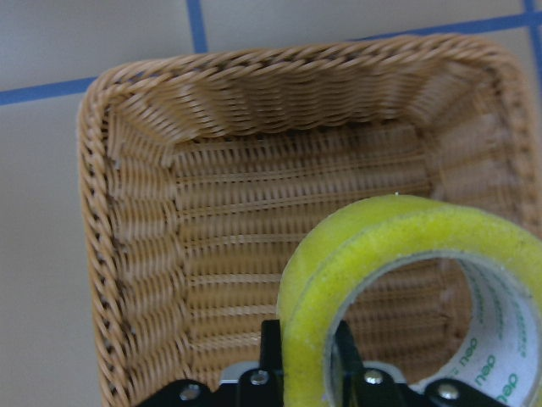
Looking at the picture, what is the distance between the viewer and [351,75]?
22.3 centimetres

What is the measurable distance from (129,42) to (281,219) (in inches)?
6.60

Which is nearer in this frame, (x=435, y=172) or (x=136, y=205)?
(x=136, y=205)

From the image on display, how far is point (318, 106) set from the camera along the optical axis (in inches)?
9.83

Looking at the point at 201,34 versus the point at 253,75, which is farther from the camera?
the point at 201,34

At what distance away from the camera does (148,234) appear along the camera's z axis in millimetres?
240

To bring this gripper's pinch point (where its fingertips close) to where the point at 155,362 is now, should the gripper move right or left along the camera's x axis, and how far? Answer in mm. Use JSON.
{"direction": "left", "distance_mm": 82}

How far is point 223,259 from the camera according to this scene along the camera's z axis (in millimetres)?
266

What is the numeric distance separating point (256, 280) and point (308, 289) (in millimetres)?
135

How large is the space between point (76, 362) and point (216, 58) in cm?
23.0

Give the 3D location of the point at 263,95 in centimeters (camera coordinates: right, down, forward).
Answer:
(-0.6, -6.4, 23.0)

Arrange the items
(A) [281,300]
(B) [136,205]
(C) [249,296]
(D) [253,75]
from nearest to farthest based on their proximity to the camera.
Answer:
1. (A) [281,300]
2. (D) [253,75]
3. (B) [136,205]
4. (C) [249,296]

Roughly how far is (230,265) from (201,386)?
0.518 ft

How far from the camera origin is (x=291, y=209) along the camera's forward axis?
0.27 m

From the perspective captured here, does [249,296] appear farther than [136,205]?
Yes

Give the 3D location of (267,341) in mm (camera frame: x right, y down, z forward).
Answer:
(-2, 48, 139)

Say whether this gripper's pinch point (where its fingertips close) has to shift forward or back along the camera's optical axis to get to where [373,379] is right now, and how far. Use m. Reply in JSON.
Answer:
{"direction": "back", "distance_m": 0.049}

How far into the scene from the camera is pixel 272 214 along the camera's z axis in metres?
0.27

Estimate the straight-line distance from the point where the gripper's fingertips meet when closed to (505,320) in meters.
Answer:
0.09

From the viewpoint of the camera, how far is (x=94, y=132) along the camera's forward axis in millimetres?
209

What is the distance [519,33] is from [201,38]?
9.11 inches

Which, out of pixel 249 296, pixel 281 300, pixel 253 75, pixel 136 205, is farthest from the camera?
pixel 249 296

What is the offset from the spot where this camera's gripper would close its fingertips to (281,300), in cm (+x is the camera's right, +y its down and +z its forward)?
(-0.9, -1.7, 0.5)

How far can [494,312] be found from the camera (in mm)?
173

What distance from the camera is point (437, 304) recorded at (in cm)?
26.4

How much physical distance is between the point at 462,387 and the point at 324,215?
0.554 ft

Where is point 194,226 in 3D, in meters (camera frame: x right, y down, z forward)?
(-0.053, 0.015, 0.266)
